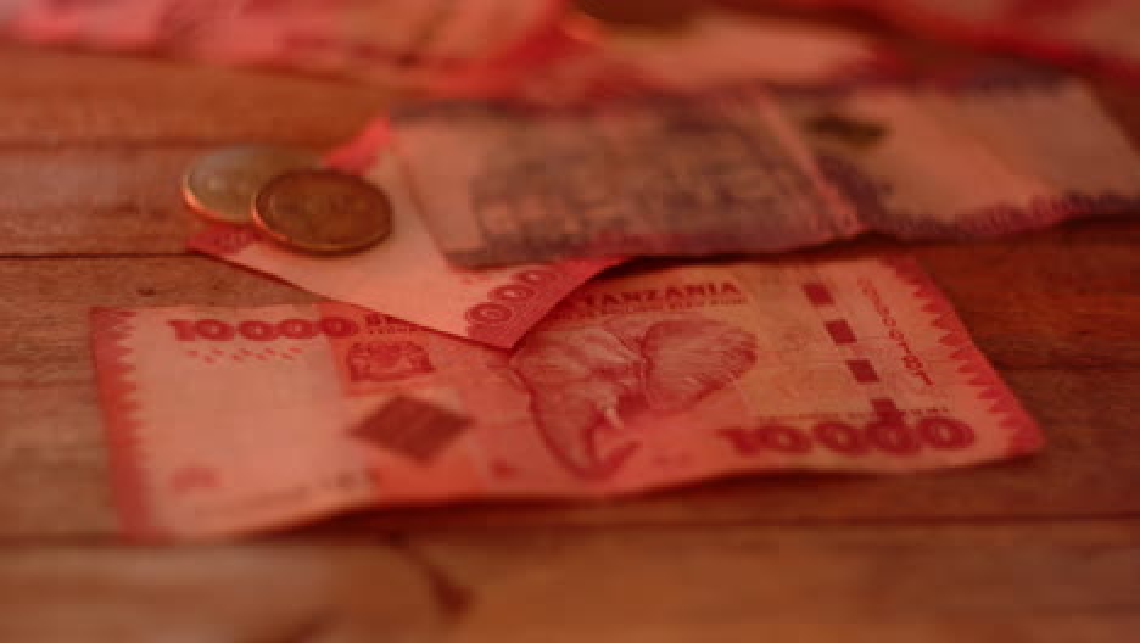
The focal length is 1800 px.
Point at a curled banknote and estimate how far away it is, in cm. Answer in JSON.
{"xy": [539, 398], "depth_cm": 28.7}
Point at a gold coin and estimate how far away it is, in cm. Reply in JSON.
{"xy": [322, 213], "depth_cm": 31.7}
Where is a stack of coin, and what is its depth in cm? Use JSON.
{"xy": [288, 198], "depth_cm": 32.0}
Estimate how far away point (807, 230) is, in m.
0.331
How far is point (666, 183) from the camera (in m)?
0.339
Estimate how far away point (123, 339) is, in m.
0.290
